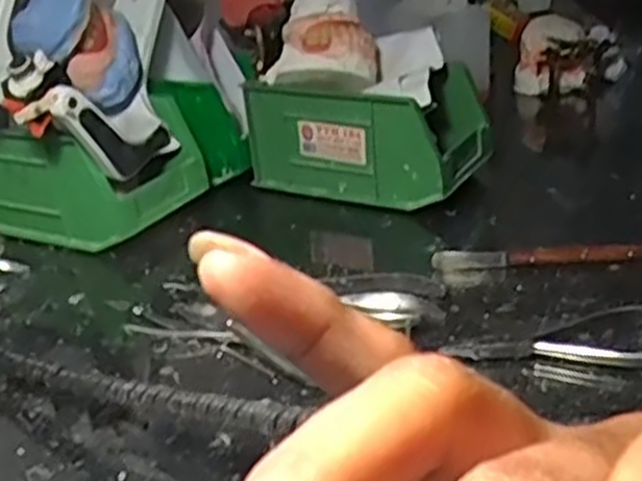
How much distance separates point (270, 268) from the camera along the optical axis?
0.457ft

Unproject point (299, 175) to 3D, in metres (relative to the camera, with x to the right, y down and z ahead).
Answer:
(-0.017, -0.051, 0.650)

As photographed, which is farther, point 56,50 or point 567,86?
point 567,86

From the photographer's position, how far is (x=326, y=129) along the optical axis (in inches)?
24.47

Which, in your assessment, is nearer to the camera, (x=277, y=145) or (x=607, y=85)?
(x=277, y=145)

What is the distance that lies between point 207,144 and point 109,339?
226mm

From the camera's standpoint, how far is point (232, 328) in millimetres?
467

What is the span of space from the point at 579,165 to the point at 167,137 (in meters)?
0.431

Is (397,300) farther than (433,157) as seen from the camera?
No

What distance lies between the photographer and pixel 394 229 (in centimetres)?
61.4

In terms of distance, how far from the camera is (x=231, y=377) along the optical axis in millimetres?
434

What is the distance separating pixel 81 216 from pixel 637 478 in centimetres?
53.2

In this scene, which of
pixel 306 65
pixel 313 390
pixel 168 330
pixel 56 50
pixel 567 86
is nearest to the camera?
pixel 313 390

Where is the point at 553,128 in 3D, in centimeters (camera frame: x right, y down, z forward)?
(24.2, -11.6, 85.1)

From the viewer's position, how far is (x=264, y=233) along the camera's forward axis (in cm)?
67.6

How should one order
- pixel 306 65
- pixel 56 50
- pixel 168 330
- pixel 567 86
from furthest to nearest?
pixel 567 86, pixel 306 65, pixel 56 50, pixel 168 330

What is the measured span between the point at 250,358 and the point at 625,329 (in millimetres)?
203

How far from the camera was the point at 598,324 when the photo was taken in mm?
442

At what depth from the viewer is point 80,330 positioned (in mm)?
494

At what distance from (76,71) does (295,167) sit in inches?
6.95

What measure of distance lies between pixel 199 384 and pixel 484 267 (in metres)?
0.194

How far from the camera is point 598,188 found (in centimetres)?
60.4

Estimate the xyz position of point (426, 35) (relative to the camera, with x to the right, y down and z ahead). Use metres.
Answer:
(0.082, -0.158, 0.636)
